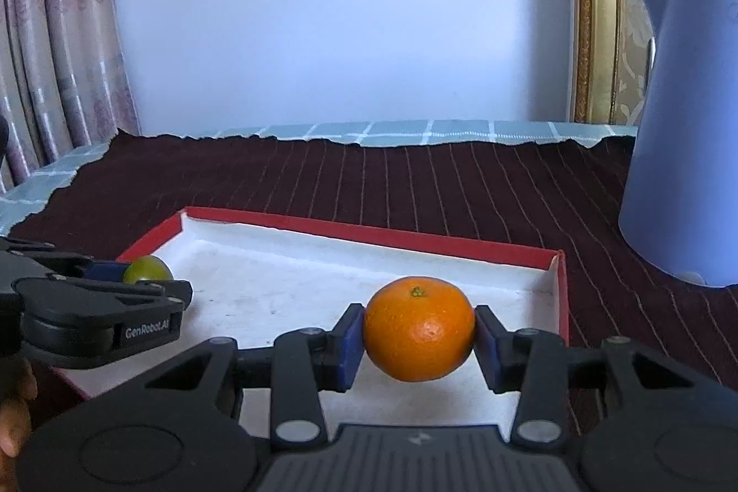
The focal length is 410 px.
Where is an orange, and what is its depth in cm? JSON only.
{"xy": [419, 324], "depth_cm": 12.0}
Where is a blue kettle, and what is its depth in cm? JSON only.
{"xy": [713, 182], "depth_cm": 23.2}
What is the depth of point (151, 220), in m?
0.382
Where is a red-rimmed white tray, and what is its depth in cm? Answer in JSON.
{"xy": [265, 277], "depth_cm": 29.6}
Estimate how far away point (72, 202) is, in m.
0.438
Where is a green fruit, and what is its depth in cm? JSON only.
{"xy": [148, 267], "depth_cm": 20.5}
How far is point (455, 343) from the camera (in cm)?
12.1
